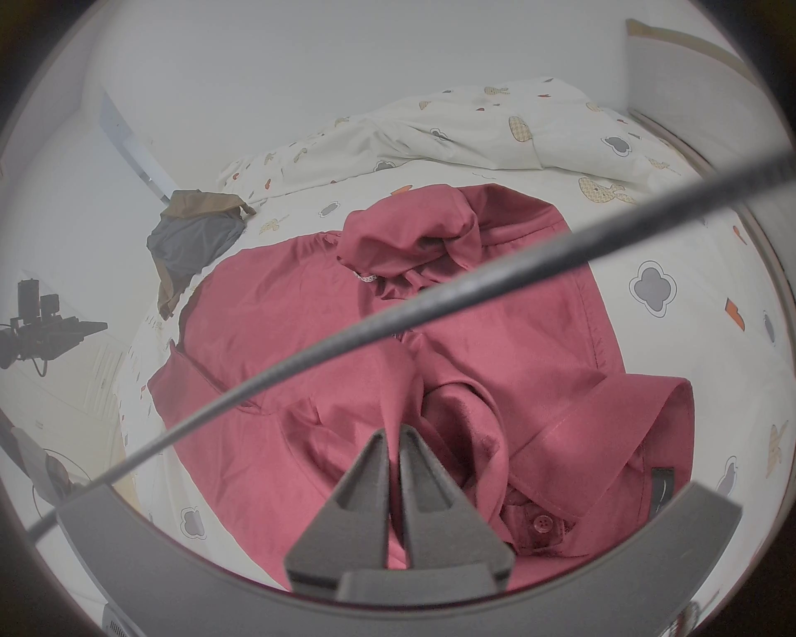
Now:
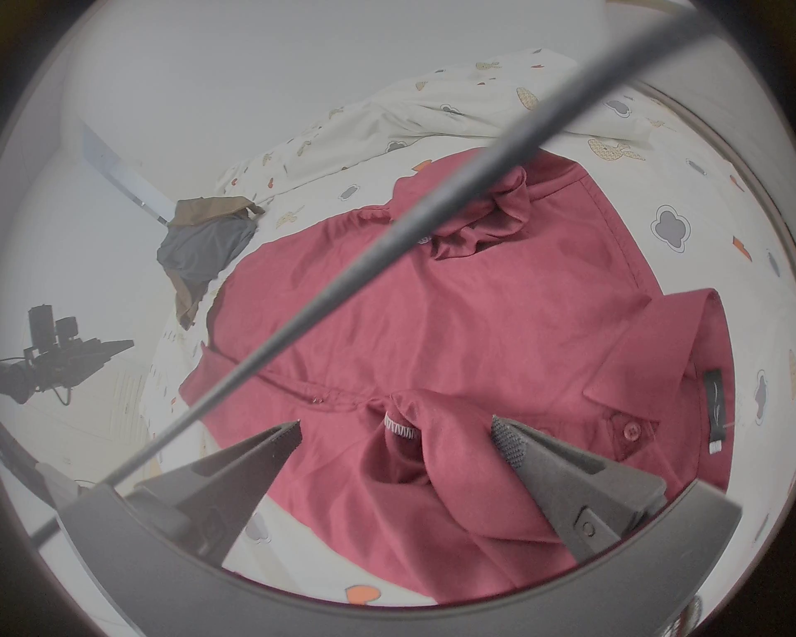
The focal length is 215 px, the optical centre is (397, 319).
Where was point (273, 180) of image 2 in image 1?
[270, 181]
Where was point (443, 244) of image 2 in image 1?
[389, 284]
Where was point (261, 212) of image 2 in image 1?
[252, 213]
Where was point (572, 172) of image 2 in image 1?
[545, 216]
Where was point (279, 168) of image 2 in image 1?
[277, 170]
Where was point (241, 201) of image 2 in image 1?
[234, 200]
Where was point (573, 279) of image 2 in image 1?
[517, 341]
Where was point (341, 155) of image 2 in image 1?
[332, 168]
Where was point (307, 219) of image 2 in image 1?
[287, 230]
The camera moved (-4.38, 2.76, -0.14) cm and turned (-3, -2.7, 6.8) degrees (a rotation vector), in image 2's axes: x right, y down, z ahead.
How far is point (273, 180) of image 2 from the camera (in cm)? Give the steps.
Same point in image 1: (270, 181)
Lens distortion: too large to triangulate
Estimated depth ≈ 65.7 cm
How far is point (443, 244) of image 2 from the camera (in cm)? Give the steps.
Same point in image 1: (389, 284)
Lens distortion: small
With the camera's turn undone = (389, 284) rotated by (3, 2.7, -6.8) degrees = (394, 273)
Shift in x = 394 − 443 = -49 px
Pixels from centre = 394 − 397 = -3 px
Depth = (focal length × move right − pixels from centre × move ahead) / shift = (215 × (-4.38) − (-3) × (-0.14)) / (-49) = (-941.7 − 0.42) / (-49) = -942.12 / (-49) = 19.2 cm
